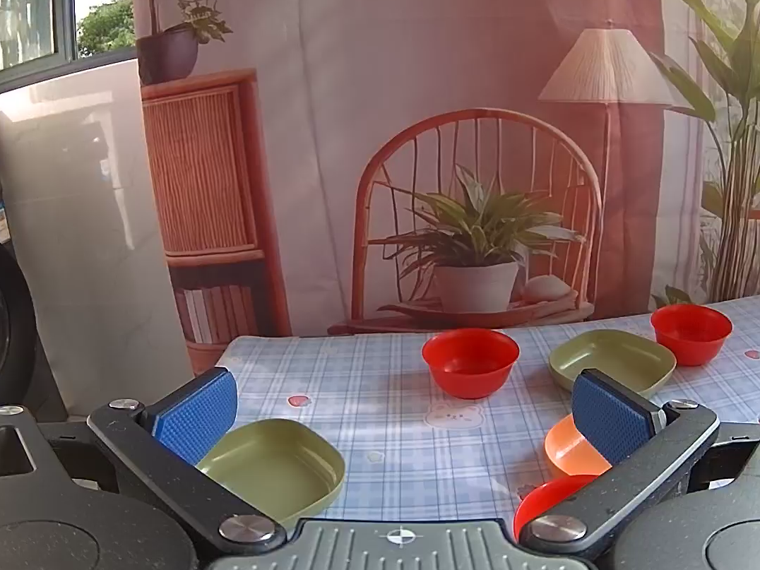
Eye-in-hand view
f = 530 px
Prompt: If this photo were rotated 180 degrees, which side would the green plate near (633, 361) be on, left or right?
A: right
B: left
Response: B

Prompt: If the image centre were the origin and the x-axis pointed right, would the green plate near (633, 361)'s x value be negative or positive?
A: positive
B: negative
Response: A

